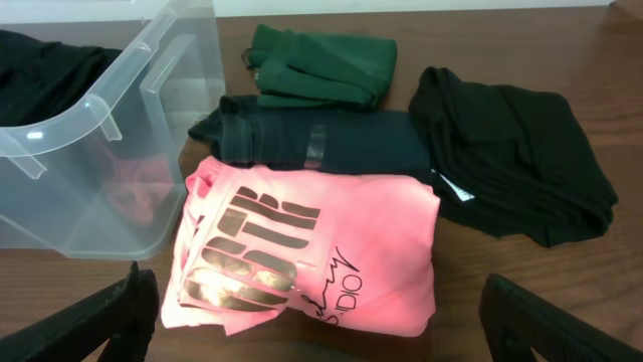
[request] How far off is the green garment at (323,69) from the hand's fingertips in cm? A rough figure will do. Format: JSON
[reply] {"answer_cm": 28}
